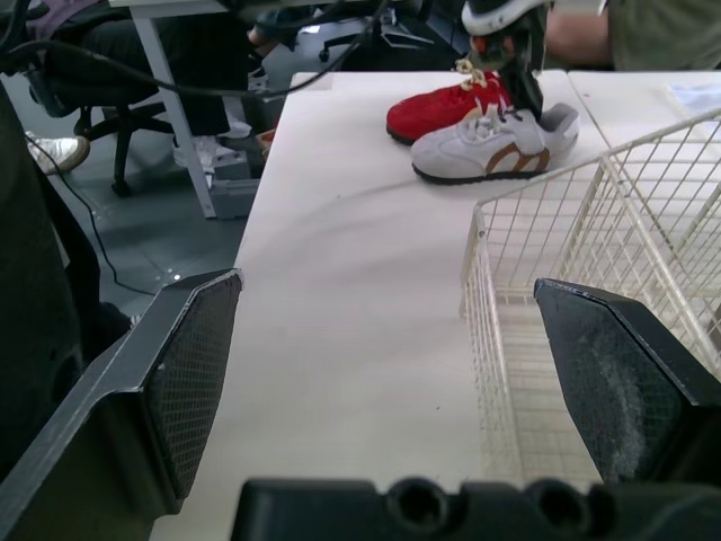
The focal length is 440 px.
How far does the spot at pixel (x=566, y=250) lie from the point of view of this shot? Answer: ~32.8 cm
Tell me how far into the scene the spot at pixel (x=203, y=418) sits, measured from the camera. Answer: ~7.5 cm
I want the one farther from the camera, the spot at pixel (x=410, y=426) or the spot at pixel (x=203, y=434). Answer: the spot at pixel (x=410, y=426)
